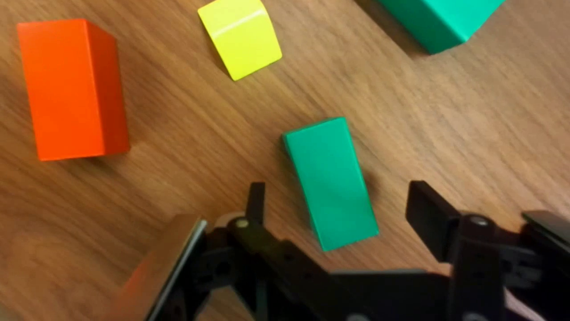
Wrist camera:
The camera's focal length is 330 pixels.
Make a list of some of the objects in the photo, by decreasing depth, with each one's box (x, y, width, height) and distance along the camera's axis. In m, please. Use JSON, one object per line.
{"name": "yellow block", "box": [198, 0, 84, 81], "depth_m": 0.168}
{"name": "green block", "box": [283, 118, 96, 133], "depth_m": 0.163}
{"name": "orange block", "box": [17, 20, 113, 140], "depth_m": 0.150}

